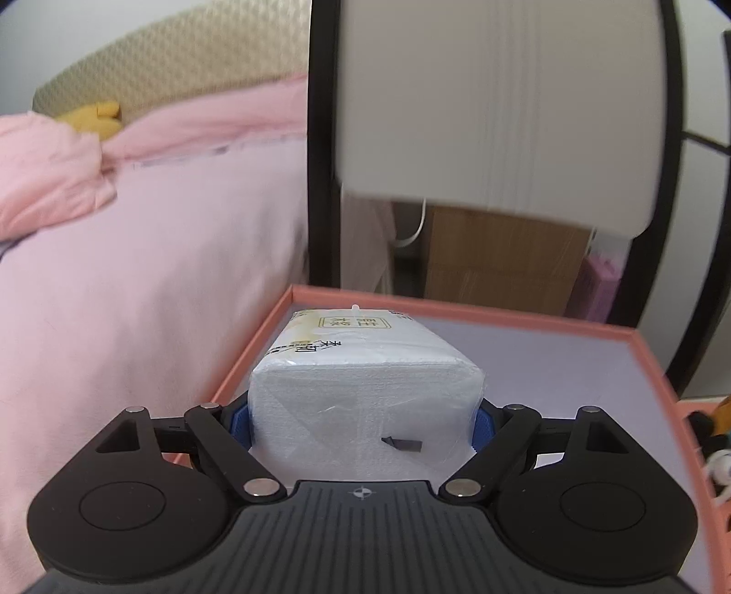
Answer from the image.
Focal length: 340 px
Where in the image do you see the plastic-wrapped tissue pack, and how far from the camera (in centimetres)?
x=366, y=389, 10.6 cm
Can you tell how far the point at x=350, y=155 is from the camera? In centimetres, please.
25.9 cm
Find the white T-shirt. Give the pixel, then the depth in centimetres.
I don't see any white T-shirt in this image.
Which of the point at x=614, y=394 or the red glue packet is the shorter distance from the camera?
I can't find the red glue packet in this picture.
